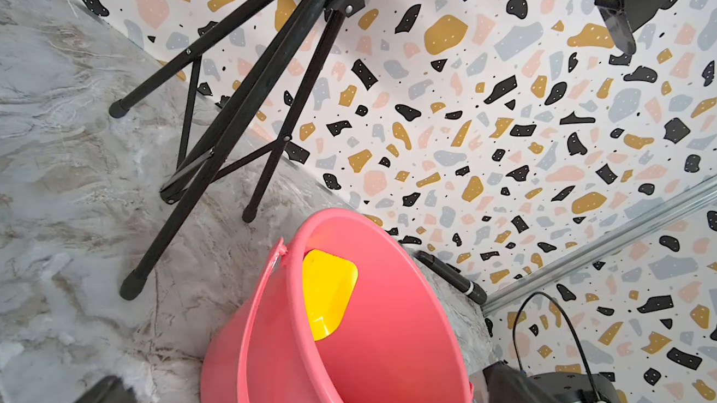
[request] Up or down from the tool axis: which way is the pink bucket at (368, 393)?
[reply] down
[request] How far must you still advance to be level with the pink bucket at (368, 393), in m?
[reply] 0.189
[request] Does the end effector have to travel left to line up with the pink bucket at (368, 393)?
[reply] No
